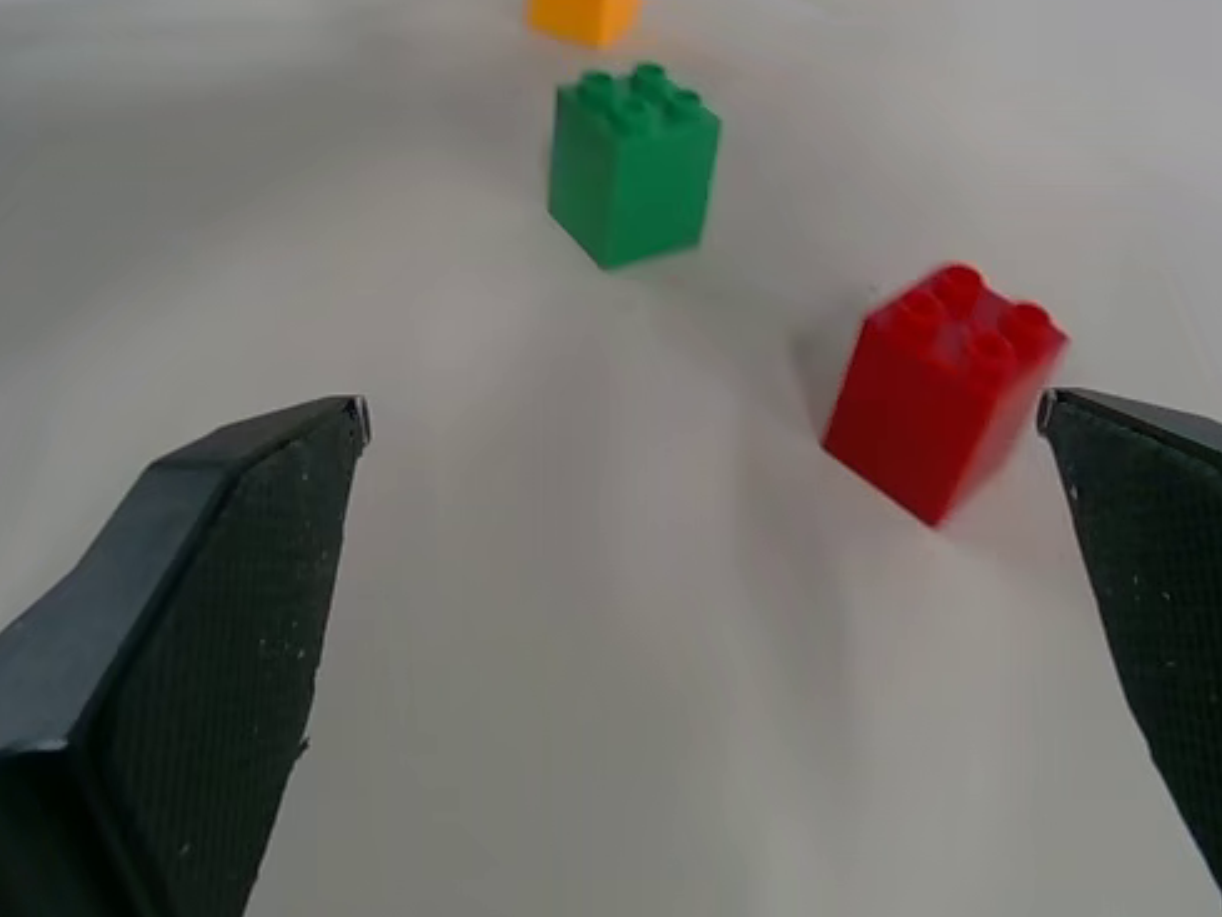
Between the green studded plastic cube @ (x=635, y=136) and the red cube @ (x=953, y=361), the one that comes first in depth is the red cube.
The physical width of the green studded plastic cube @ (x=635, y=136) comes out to four centimetres.
